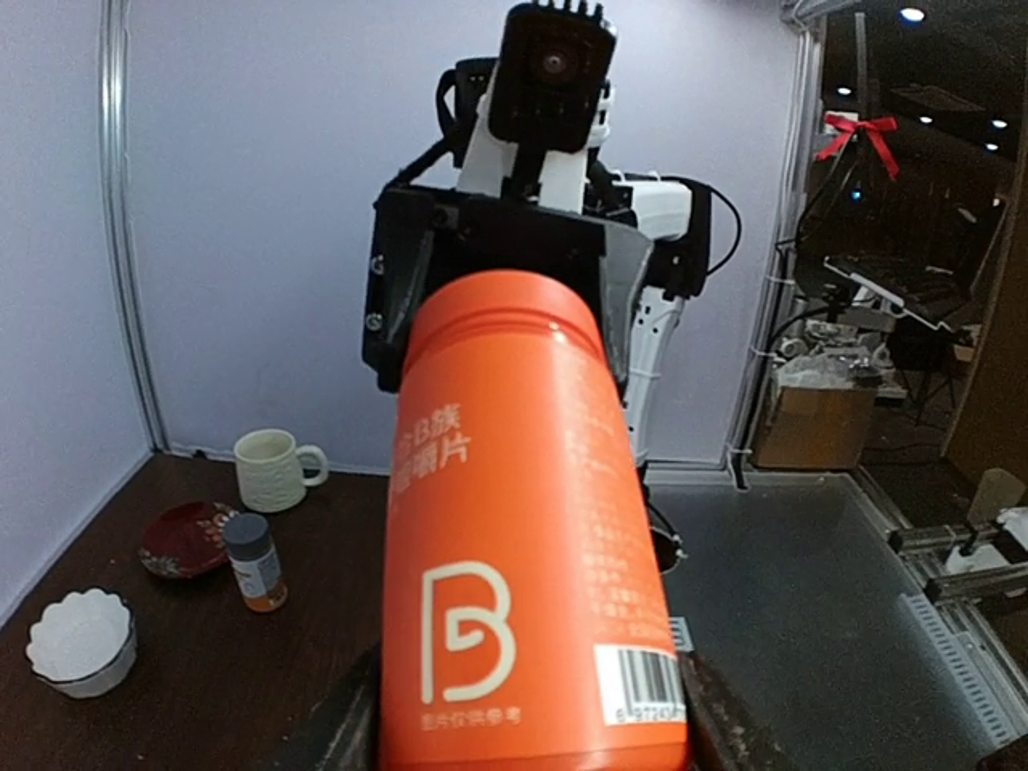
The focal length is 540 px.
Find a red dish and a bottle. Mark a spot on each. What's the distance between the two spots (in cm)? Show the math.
Red dish: at (183, 546), depth ≈ 59.8 cm
Bottle: at (530, 649), depth ≈ 6.7 cm
Offset across the image ≈ 48.2 cm
Depth offset = 59.8 − 6.7 = 53.1 cm
Total distance = √(offset across the image² + depth offset²) = √(48.2² + 53.1²) = 71.7 cm
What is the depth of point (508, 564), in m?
0.08
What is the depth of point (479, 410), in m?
0.10
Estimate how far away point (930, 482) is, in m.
2.21
